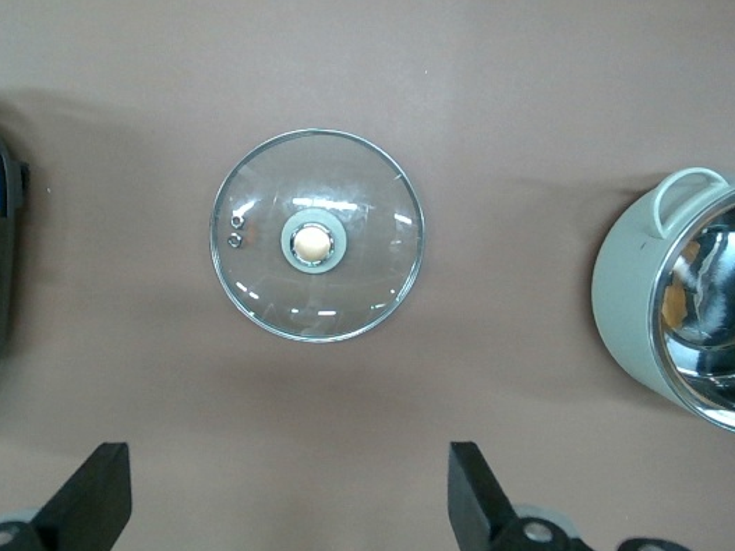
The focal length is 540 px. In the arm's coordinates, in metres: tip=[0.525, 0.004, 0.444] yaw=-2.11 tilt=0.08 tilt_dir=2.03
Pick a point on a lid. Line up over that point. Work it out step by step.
Lid: pixel (315, 237)
Where the gripper would land: (332, 249)
Offset right in the picture: about -0.017 m
Offset up in the picture: about 0.014 m
Picture right, in the arm's axes = (cos(yaw), sin(yaw)) = (cos(-2.11), sin(-2.11)) = (-0.513, -0.858)
Picture up, in the arm's axes = (-sin(yaw), cos(yaw)) = (0.858, -0.513)
Move = offset right * picture right + offset up * picture up = -0.017 * (-0.513, -0.858) + 0.014 * (0.858, -0.513) = (0.021, 0.007) m
Goal = tip + move = (0.525, 0.004) + (0.021, 0.007) = (0.546, 0.011) m
Distance to move = sqrt(0.021^2 + 0.007^2) = 0.022 m
Already lined up (within 0.02 m)? 0.022 >= 0.02, so no
